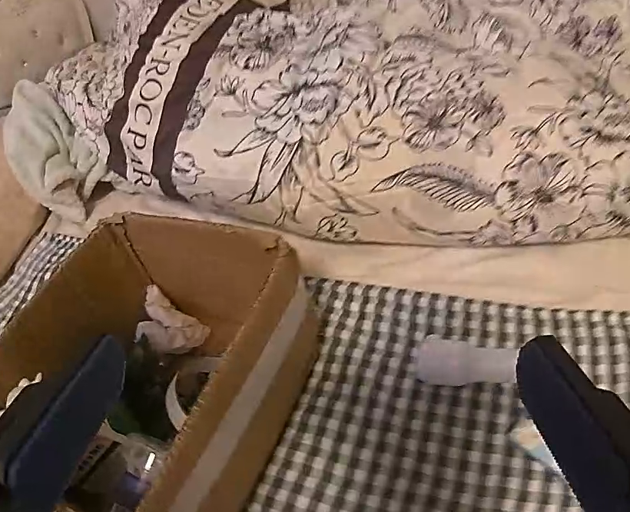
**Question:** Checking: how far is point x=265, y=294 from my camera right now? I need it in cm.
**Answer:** 35 cm, roughly.

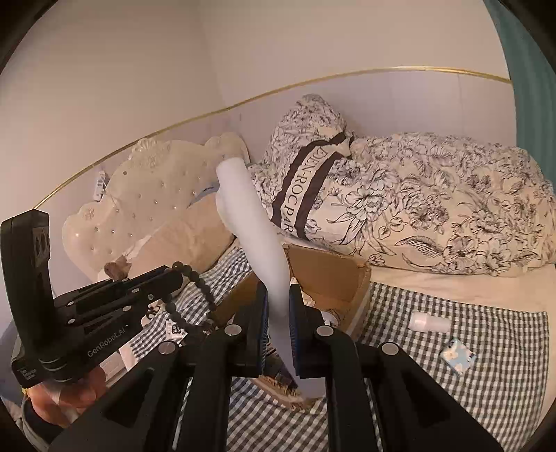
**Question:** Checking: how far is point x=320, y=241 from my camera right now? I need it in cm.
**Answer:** 61 cm, roughly.

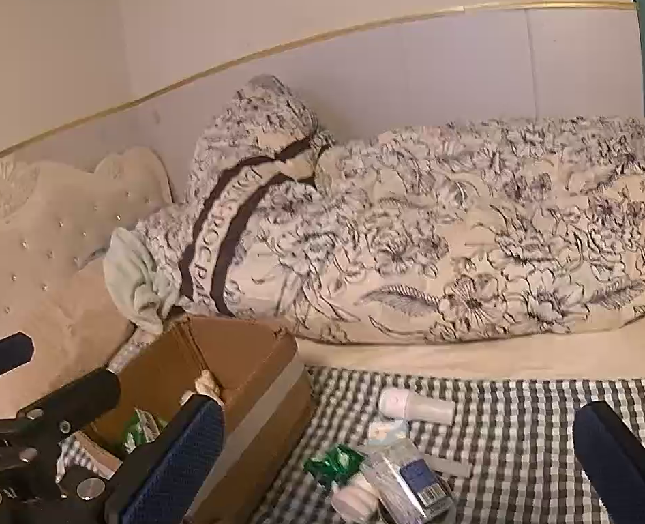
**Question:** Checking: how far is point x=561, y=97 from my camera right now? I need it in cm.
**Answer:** 101 cm, roughly.

